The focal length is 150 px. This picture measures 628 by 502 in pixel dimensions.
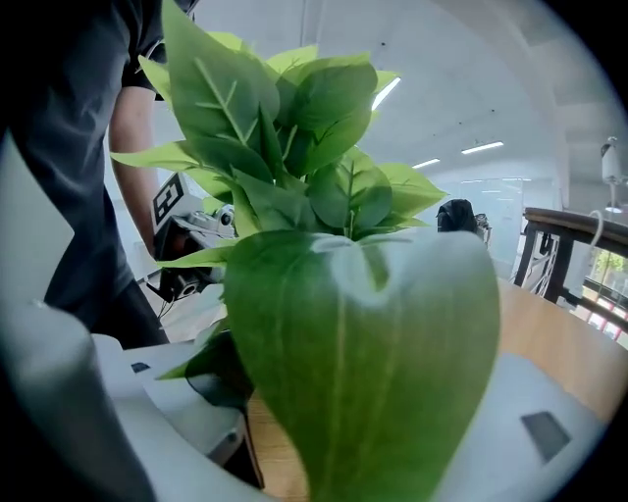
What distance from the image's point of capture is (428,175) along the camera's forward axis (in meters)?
4.32
